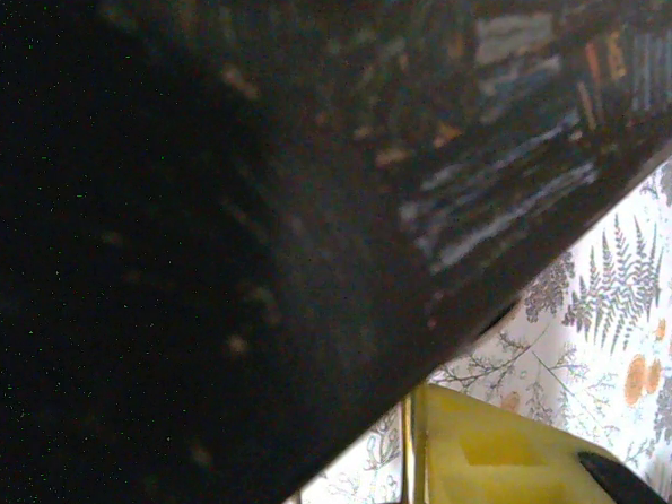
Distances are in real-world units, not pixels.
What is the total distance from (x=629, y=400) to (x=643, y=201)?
15.1 cm

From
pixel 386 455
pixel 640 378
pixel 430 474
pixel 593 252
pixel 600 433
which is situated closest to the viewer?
pixel 430 474

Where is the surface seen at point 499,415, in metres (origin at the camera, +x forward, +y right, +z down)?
(0.075, 0.028, 0.028)

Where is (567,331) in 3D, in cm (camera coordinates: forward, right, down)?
(25.8, 13.7, 4.7)

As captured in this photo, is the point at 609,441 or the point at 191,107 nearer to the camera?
the point at 191,107

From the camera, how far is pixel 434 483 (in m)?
0.064

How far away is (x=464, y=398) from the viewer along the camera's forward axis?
0.269 ft

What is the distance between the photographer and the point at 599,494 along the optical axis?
0.177ft

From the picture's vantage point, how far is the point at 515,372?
0.747 feet

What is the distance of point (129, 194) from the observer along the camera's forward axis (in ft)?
0.150

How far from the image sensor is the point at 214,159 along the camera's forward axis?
47 millimetres

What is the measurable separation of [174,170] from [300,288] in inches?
0.75

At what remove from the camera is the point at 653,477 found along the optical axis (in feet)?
1.250

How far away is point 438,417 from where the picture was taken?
0.075 metres

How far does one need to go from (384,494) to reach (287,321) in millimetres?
158

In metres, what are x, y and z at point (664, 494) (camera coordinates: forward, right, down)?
(0.403, 0.306, 0.225)

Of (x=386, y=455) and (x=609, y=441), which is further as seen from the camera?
(x=609, y=441)

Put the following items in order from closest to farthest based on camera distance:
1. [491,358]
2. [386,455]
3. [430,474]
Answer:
[430,474], [386,455], [491,358]

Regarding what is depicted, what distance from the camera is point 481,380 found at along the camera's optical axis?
0.210 metres

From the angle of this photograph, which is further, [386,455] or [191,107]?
[386,455]

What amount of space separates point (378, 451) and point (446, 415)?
0.110 metres

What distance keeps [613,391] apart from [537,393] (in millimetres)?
111
